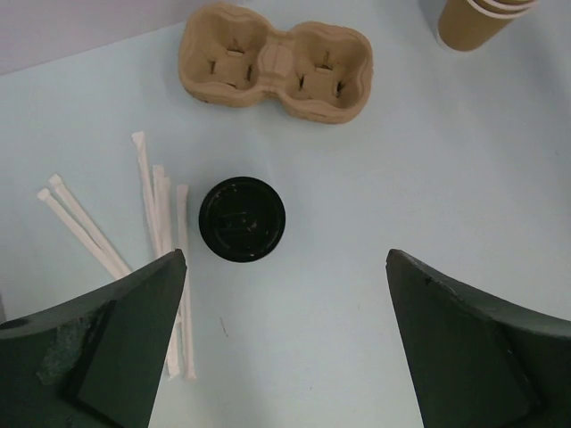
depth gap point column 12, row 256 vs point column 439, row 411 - 319 mm.
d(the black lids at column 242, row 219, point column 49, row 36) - 320 mm.
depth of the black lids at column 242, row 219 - 382 mm.
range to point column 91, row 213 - 425 mm.
